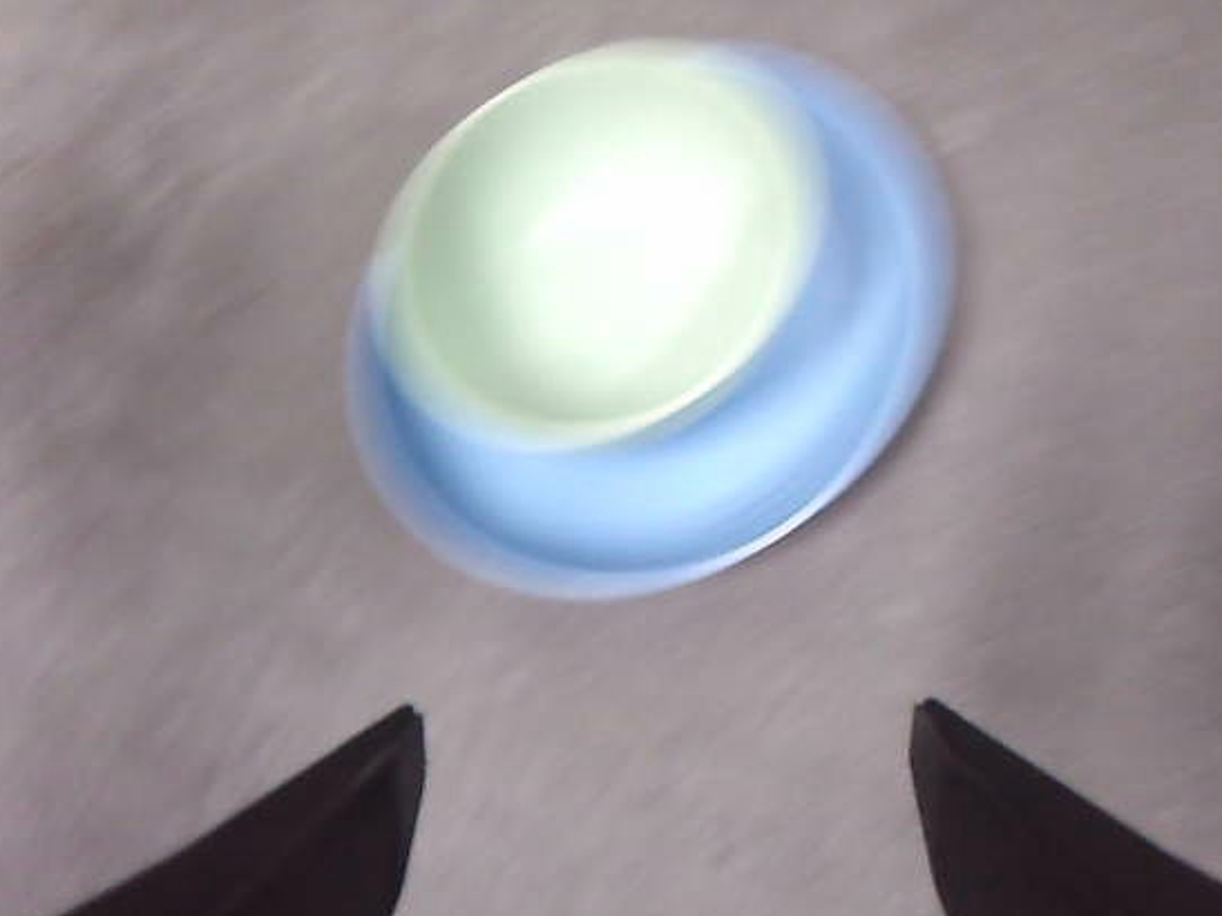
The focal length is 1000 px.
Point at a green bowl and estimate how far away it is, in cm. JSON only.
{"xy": [597, 246], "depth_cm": 38.8}
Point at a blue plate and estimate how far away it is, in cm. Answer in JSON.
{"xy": [653, 510], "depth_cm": 34.4}
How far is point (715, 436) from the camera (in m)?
0.349
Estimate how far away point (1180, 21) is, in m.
0.370
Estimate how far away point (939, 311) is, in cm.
35.2
